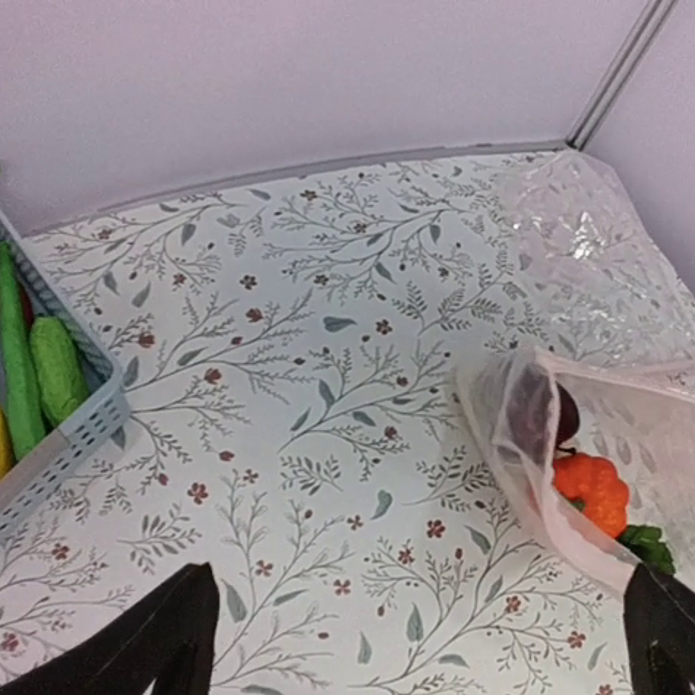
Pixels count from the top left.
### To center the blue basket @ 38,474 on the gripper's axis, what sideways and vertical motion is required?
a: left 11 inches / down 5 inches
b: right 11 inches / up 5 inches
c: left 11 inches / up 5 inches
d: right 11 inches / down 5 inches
a

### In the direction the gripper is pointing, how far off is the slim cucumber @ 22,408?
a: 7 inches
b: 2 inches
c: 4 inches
a

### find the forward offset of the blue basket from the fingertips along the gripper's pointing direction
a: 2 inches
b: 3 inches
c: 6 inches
c

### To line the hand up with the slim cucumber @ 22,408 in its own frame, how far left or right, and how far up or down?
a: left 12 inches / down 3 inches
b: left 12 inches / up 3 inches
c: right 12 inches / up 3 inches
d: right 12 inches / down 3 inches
a

